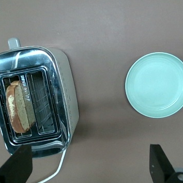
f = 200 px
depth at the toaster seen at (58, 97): 43.6 cm.
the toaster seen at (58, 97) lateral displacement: Left 8.9 cm.
